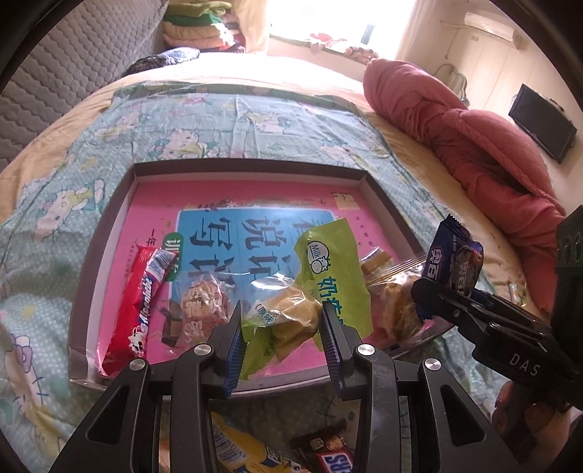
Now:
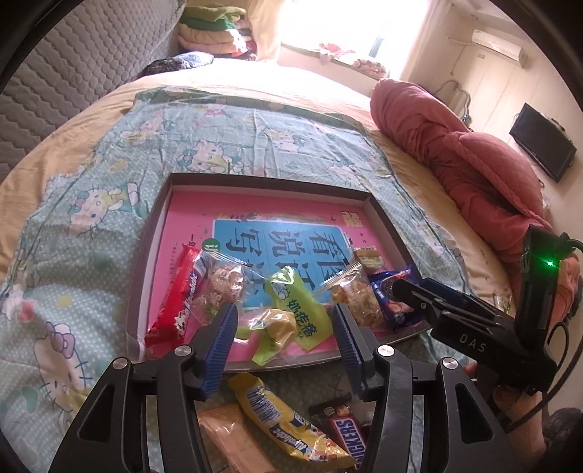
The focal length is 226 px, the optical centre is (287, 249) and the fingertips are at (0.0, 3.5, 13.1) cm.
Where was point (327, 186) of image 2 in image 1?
[316, 164]
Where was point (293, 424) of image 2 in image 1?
[266, 465]
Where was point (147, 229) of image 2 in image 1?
[100, 226]
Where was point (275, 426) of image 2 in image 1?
[240, 468]
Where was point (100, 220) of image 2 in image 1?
[62, 222]
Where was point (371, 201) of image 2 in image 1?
[368, 181]
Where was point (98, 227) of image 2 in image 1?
[60, 230]
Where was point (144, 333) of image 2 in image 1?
[95, 346]
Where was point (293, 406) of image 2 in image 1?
[267, 440]
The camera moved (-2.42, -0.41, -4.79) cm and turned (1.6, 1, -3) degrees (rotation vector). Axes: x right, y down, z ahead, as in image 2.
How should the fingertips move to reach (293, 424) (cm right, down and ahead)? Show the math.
In image 1: (266, 465)
Lens distortion: too large to triangulate
Depth ≈ 12.6 cm
Right of the camera ≈ 0.5 cm
Down from the camera ≈ 12.6 cm
From the fingertips = (right, down, depth) − fingertips = (0.5, 12.6, 12.6) − (0.0, 3.5, 13.1) = (0.5, 9.1, -0.5) cm
Would closing now pinch that exact spot? no
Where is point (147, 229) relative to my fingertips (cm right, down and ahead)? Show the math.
In image 1: (100, 226)
Lens distortion: too large to triangulate
Depth ≈ 18.7 cm
Right of the camera ≈ -13.5 cm
Down from the camera ≈ -1.9 cm
From the fingertips = (right, down, depth) − fingertips = (-13.5, -1.9, 18.7) − (0.0, 3.5, 13.1) = (-13.5, -5.4, 5.6) cm
Would closing now pinch that exact spot? no
